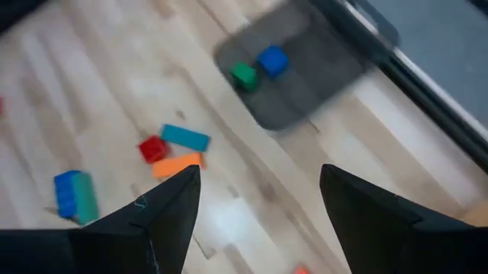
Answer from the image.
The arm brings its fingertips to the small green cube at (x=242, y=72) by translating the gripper 12 mm left, 17 mm up and 262 mm forward.
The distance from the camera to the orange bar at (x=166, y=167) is 359 mm.
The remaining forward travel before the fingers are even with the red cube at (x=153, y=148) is 236 mm.
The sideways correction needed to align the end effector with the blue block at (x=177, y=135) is 109 mm left.
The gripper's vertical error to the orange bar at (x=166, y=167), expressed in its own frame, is 112 mm down.
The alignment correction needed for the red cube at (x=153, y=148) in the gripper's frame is 142 mm left and 87 mm down.
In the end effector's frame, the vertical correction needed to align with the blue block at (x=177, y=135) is 73 mm down.
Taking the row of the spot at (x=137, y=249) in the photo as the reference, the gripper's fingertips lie above it.
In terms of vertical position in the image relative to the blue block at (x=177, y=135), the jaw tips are further down.
